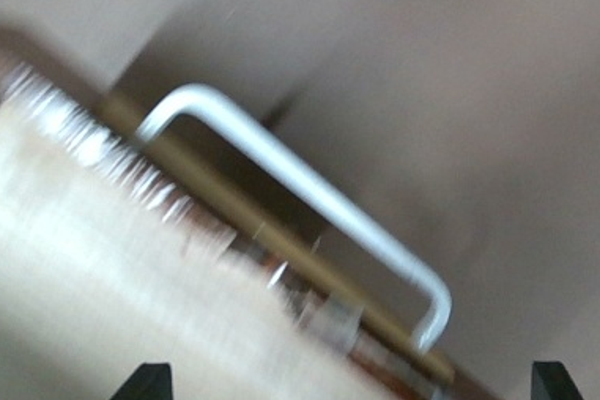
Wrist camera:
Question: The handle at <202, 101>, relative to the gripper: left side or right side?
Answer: left

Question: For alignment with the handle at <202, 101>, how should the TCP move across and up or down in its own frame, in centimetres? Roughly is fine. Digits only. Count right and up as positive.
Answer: -8, 7

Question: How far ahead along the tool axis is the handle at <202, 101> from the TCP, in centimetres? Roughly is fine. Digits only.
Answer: 15

